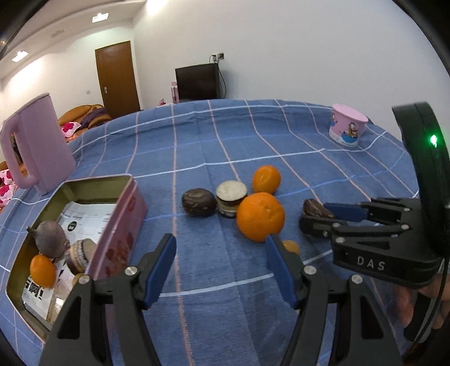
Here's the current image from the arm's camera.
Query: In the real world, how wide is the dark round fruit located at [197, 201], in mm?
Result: About 36 mm
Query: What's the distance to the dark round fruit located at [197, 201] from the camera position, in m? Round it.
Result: About 0.17 m
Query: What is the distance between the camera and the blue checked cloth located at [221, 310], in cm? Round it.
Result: About 11 cm
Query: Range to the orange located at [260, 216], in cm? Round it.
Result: About 14 cm
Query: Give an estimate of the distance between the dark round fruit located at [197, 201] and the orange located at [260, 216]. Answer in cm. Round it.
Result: About 7 cm
